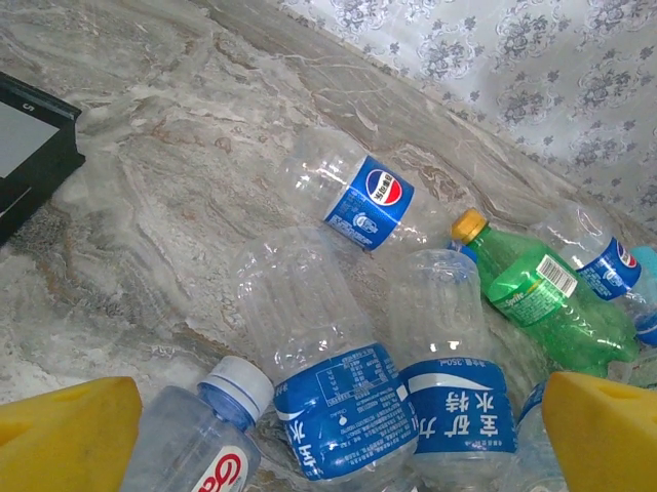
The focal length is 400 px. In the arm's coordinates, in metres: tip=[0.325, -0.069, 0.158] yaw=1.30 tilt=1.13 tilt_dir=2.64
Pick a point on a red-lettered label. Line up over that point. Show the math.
Red-lettered label: at (227, 474)
Going straight down, the gripper lands at: (240, 455)
Error right in the image ≈ -0.004 m
Error up in the image ≈ -0.006 m
Image right, in the arm's axes = (cos(yaw), sin(yaw)) = (cos(1.30), sin(1.30)) = (0.267, 0.964)
Image up, in the arm's axes = (-sin(yaw), cos(yaw)) = (-0.964, 0.267)
Move = error right × image right + error up × image up = -0.004 × (0.267, 0.964) + (-0.006) × (-0.964, 0.267) = (0.005, -0.005) m
Goal = tip + move = (0.325, -0.069) + (0.005, -0.005) = (0.330, -0.074) m
Length of the move = √(0.005² + (-0.005)²) = 0.007 m
Lined up already (within 0.02 m)? 0.007 < 0.02, so yes
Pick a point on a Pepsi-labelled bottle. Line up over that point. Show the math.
Pepsi-labelled bottle: at (345, 412)
Going straight down, the gripper lands at: (240, 455)
Error right in the image ≈ 0.041 m
Error up in the image ≈ 0.019 m
Image right, in the arm's axes = (cos(yaw), sin(yaw)) = (cos(1.30), sin(1.30)) = (0.267, 0.964)
Image up, in the arm's axes = (-sin(yaw), cos(yaw)) = (-0.964, 0.267)
Move = error right × image right + error up × image up = 0.041 × (0.267, 0.964) + 0.019 × (-0.964, 0.267) = (-0.007, 0.045) m
Goal = tip + move = (0.325, -0.069) + (-0.007, 0.045) = (0.318, -0.024) m
Length of the move = √((-0.007)² + 0.045²) = 0.046 m
Lined up already (within 0.02 m)? 0.046 ≥ 0.02, so no
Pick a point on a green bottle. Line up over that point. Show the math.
Green bottle: at (530, 284)
Going straight down, the gripper lands at: (240, 455)
Error right in the image ≈ 0.194 m
Error up in the image ≈ 0.125 m
Image right, in the arm's axes = (cos(yaw), sin(yaw)) = (cos(1.30), sin(1.30)) = (0.267, 0.964)
Image up, in the arm's axes = (-sin(yaw), cos(yaw)) = (-0.964, 0.267)
Move = error right × image right + error up × image up = 0.194 × (0.267, 0.964) + 0.125 × (-0.964, 0.267) = (-0.069, 0.220) m
Goal = tip + move = (0.325, -0.069) + (-0.069, 0.220) = (0.256, 0.151) m
Length of the move = √((-0.069)² + 0.220²) = 0.231 m
Lined up already (within 0.02 m)? 0.231 ≥ 0.02, so no
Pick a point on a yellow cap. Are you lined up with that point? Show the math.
Yellow cap: at (470, 222)
Going straight down, the gripper lands at: (240, 455)
Error right in the image ≈ 0.155 m
Error up in the image ≈ 0.174 m
Image right, in the arm's axes = (cos(yaw), sin(yaw)) = (cos(1.30), sin(1.30)) = (0.267, 0.964)
Image up, in the arm's axes = (-sin(yaw), cos(yaw)) = (-0.964, 0.267)
Move = error right × image right + error up × image up = 0.155 × (0.267, 0.964) + 0.174 × (-0.964, 0.267) = (-0.126, 0.196) m
Goal = tip + move = (0.325, -0.069) + (-0.126, 0.196) = (0.199, 0.127) m
Length of the move = √((-0.126)² + 0.196²) = 0.233 m
Lined up (within 0.02 m)? 0.233 ≥ 0.02, so no
